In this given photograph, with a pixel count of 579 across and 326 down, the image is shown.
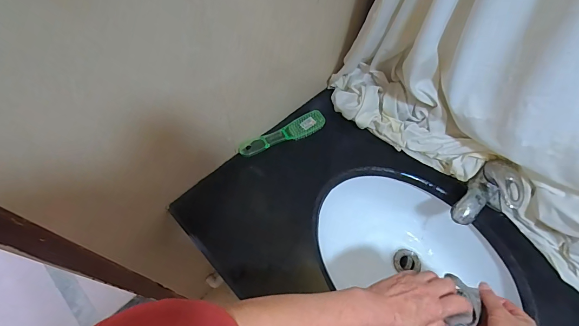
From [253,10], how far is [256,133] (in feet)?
0.919

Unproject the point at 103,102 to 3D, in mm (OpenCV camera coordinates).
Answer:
(-206, -67, 352)

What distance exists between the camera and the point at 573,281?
54.7cm

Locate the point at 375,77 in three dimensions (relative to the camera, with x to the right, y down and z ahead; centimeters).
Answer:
(17.9, -17.8, 66.4)

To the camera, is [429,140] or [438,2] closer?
[438,2]

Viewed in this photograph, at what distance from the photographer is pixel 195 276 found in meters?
0.851

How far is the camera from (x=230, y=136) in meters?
0.594

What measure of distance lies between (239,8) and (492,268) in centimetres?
66.5

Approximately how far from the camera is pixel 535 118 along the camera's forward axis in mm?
448

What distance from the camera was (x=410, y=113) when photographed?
626 mm

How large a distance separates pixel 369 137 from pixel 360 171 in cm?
8.6

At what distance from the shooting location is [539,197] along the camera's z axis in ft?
1.762

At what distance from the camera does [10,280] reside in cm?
121.0

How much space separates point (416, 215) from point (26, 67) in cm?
72.5

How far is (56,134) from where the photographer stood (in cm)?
34.4

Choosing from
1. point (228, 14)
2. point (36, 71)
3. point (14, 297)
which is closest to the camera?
point (36, 71)

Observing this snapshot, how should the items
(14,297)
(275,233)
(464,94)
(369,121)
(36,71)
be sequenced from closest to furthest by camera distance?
1. (36,71)
2. (464,94)
3. (275,233)
4. (369,121)
5. (14,297)

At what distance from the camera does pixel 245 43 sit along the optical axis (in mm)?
450

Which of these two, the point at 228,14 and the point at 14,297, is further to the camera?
the point at 14,297

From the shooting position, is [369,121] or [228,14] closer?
[228,14]

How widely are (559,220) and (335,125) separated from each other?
418mm

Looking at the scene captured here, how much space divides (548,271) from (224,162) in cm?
62.1

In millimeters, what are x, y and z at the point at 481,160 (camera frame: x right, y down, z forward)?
(354, -4, 587)
